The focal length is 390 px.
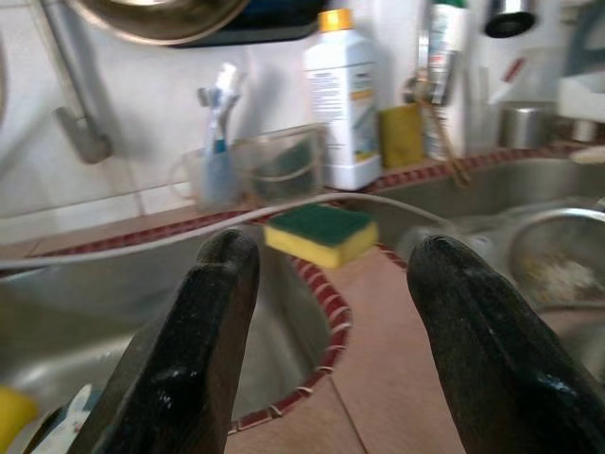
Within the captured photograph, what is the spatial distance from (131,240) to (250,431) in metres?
0.346

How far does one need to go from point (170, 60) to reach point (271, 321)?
36.8 cm

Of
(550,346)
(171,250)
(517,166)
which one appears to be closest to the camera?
(550,346)

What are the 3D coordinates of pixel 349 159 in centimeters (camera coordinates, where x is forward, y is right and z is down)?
(50.8, 5.8, -8.7)

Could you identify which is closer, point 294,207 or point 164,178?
point 294,207

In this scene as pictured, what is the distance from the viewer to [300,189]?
48.2 centimetres

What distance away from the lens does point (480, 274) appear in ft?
0.242

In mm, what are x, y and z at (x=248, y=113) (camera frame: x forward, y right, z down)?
(547, -82, -160)

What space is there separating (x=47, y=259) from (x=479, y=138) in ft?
2.070

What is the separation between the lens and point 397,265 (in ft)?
1.107

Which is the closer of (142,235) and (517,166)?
(142,235)

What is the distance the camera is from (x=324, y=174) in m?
0.538

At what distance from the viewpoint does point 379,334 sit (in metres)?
0.256

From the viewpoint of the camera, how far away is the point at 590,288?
0.495 metres

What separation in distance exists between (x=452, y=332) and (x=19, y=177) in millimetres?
580

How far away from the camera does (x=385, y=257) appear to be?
35.2cm

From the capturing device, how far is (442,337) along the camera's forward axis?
8.3 centimetres

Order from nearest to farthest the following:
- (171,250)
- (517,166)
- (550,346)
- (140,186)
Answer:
(550,346) < (171,250) < (140,186) < (517,166)

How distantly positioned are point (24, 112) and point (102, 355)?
321 millimetres

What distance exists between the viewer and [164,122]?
1.702 feet

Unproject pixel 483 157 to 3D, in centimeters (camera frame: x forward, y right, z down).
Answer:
(60.9, 28.6, -10.8)

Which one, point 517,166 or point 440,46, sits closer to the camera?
point 440,46

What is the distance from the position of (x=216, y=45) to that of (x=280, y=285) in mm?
326
